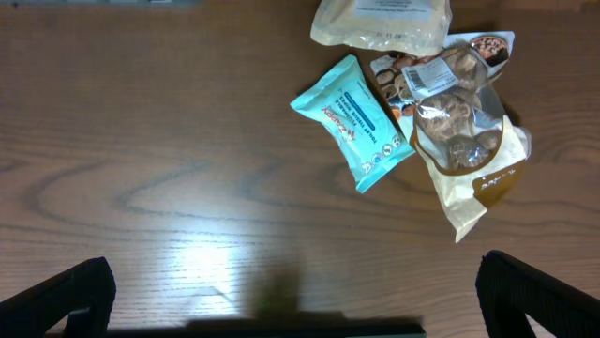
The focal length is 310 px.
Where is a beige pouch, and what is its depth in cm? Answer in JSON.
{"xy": [382, 24], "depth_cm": 30.3}
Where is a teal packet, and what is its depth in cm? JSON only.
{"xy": [338, 102], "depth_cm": 31.3}
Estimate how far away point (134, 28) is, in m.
0.320
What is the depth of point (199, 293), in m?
0.362
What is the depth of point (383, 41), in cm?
32.0
